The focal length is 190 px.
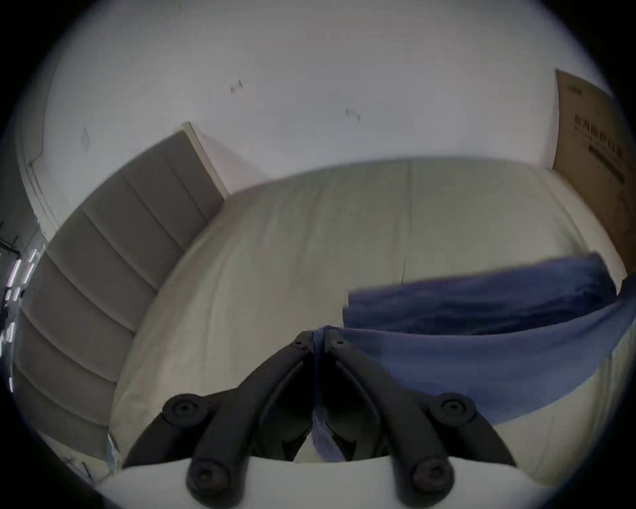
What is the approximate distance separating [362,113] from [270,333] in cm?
62.6

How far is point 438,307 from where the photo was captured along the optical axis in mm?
187

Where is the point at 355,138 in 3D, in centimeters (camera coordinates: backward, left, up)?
(-53.6, -12.2, 38.4)

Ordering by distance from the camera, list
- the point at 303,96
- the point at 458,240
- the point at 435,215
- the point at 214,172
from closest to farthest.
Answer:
the point at 458,240
the point at 435,215
the point at 303,96
the point at 214,172

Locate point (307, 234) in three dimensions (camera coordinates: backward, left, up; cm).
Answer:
(-36.0, 2.1, 4.0)

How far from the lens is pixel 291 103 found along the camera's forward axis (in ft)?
1.540

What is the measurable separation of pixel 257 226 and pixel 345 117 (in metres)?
0.435

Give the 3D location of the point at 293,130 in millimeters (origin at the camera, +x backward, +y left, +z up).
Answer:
(-544, 84, 421)

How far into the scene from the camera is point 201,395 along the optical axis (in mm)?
184

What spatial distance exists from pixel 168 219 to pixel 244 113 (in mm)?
442

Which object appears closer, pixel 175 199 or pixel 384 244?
pixel 384 244

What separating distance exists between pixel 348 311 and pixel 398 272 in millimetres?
90

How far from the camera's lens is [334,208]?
15.55 inches

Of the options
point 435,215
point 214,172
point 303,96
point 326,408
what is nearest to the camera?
point 326,408

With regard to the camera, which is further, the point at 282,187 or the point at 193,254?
the point at 282,187

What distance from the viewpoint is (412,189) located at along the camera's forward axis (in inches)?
14.51

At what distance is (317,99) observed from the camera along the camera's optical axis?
45.2cm

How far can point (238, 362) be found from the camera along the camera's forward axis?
0.215 m

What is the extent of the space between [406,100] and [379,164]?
9.25 inches

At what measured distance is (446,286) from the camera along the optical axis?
198mm

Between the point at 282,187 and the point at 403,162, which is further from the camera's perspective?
the point at 282,187

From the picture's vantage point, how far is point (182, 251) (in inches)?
20.96

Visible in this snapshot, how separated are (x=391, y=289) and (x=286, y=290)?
0.152 m
